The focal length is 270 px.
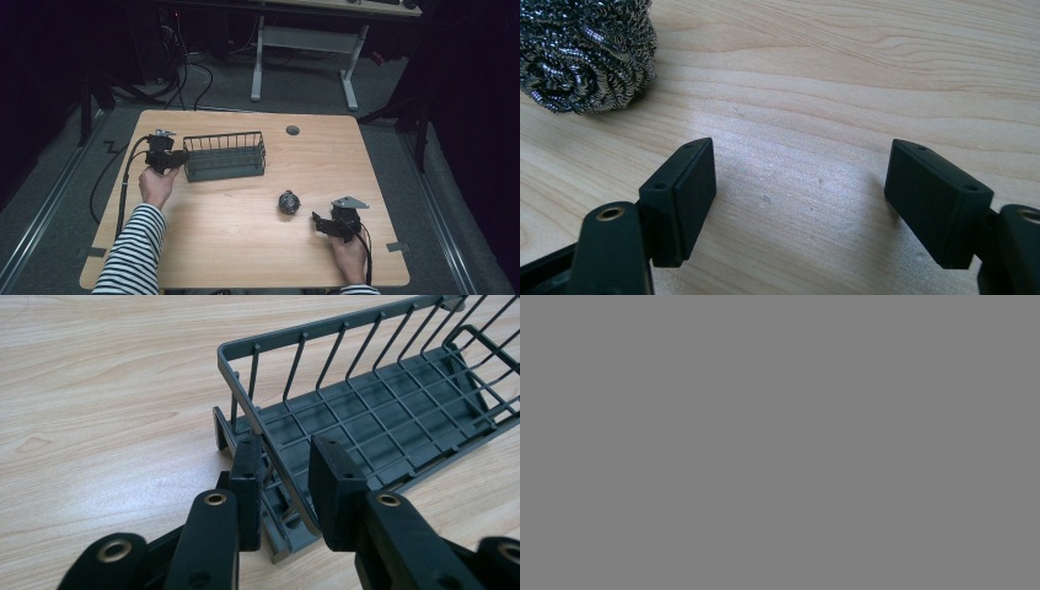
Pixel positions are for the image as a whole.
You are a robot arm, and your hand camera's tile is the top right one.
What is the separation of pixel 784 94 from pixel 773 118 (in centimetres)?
1.4

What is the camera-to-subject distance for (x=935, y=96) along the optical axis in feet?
0.422

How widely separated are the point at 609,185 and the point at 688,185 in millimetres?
58

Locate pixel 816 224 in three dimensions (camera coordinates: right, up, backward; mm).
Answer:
(14, -29, -100)

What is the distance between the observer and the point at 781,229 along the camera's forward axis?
0.327 ft

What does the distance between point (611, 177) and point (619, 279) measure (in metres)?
0.078

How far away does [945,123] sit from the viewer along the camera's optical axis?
0.122m

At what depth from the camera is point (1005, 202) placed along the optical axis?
10.5cm

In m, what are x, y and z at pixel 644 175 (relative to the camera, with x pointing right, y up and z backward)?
(-0.055, -0.011, -0.109)

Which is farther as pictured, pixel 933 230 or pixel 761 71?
pixel 761 71

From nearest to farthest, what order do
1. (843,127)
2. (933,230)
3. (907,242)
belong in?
(933,230), (907,242), (843,127)

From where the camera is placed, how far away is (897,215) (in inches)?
4.03

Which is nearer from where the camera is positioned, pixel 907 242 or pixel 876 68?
pixel 907 242

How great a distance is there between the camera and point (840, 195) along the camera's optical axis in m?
0.106

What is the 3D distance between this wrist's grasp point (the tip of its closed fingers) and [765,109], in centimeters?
3.1

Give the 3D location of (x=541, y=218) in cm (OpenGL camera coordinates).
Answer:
(-9.0, -2.7, -10.1)

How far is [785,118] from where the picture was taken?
122mm

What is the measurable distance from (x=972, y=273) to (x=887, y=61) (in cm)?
10.1

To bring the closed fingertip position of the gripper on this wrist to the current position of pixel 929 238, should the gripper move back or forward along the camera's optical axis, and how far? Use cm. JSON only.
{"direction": "back", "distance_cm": 4.1}

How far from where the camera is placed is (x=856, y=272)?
0.093 meters

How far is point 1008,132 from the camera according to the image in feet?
0.393

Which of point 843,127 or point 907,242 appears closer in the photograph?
point 907,242

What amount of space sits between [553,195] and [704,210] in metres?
0.070

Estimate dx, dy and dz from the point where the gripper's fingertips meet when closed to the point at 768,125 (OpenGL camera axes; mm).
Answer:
(-14, 16, -8)

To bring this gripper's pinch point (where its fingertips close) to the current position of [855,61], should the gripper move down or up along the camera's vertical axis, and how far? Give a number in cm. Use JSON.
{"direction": "up", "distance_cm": 5.1}

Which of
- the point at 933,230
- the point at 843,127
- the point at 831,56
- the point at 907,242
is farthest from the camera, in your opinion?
the point at 831,56

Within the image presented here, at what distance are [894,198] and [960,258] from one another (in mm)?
31
